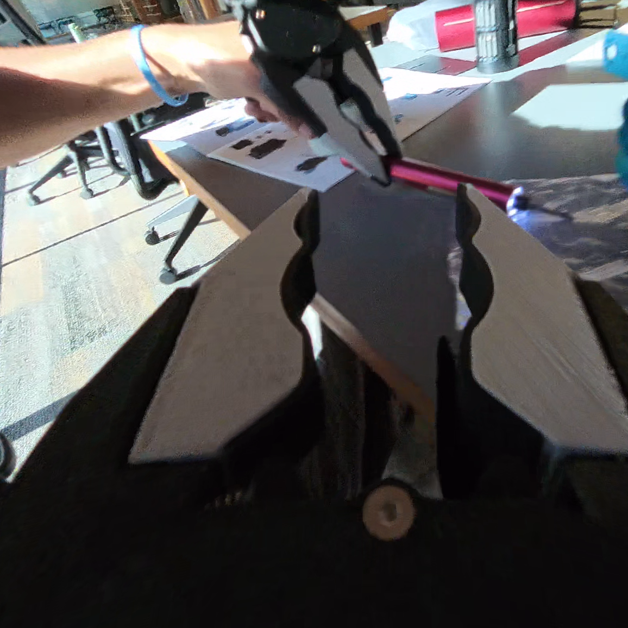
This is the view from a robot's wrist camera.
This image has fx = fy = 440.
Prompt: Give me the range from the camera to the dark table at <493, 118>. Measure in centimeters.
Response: 38.6 cm

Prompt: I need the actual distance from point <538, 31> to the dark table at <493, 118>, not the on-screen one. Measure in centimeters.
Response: 30.6 cm

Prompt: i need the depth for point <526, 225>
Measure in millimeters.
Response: 258 mm

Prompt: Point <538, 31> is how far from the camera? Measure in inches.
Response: 21.0 in

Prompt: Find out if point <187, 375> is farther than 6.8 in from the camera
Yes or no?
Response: no

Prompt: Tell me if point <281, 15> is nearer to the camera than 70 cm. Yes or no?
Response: yes

